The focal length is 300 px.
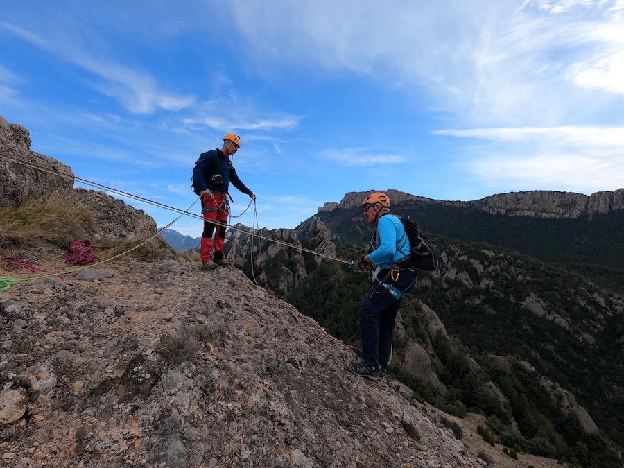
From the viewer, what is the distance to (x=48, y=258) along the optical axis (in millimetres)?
5867

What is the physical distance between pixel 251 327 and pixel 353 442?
206 cm

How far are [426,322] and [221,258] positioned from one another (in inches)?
1617

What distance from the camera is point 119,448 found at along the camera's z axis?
2.40 metres

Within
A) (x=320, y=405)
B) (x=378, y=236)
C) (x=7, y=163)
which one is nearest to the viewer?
(x=320, y=405)

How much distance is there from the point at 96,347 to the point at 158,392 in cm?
109

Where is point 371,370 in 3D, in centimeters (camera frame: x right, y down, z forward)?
(101, 233, 512)

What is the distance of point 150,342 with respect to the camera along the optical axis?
11.4 feet

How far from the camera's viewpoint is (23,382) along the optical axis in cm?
276

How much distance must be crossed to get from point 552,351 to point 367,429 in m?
94.7

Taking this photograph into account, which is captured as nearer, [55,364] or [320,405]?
[55,364]

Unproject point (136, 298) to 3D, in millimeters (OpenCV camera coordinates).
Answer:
(-2771, 1021, 4758)

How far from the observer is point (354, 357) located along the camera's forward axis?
586 centimetres

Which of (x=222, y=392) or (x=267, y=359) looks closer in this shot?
(x=222, y=392)

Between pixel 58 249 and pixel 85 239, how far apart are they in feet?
1.68

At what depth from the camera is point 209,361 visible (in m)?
3.45

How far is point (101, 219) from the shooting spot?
889cm

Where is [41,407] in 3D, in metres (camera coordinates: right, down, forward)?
(-2.42, 1.55, 2.70)

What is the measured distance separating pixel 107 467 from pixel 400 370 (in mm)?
23975

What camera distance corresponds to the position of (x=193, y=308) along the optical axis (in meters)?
4.42

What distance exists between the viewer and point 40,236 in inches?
246

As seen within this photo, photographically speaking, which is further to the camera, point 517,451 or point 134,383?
point 517,451

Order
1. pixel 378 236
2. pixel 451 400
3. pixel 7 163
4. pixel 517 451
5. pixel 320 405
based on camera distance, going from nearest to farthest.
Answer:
pixel 320 405
pixel 378 236
pixel 7 163
pixel 517 451
pixel 451 400
